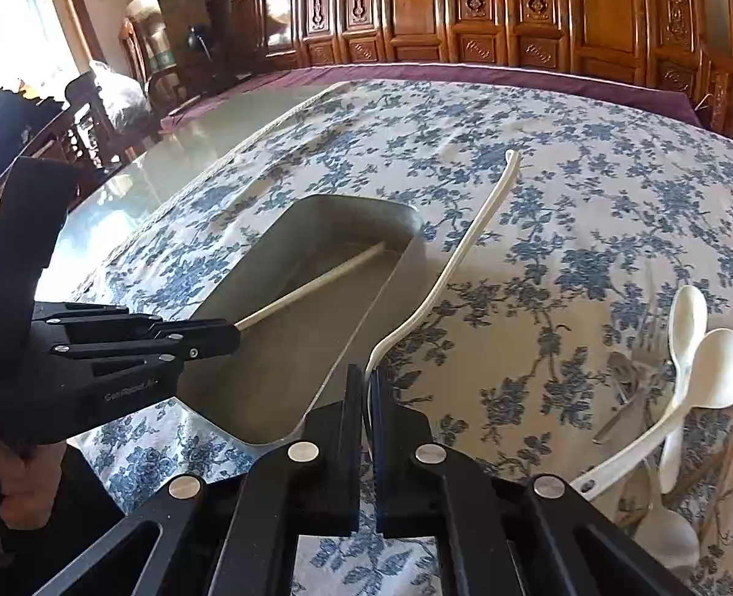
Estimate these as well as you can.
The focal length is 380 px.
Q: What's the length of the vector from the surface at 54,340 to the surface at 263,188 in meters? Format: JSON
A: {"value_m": 0.378}
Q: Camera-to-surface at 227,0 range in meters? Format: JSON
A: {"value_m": 1.479}
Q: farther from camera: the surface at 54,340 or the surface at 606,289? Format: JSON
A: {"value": "surface at 606,289"}
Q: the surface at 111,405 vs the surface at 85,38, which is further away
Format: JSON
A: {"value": "surface at 85,38"}
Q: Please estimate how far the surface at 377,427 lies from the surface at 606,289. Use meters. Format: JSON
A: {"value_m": 0.256}
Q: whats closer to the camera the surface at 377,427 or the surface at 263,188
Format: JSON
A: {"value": "surface at 377,427"}
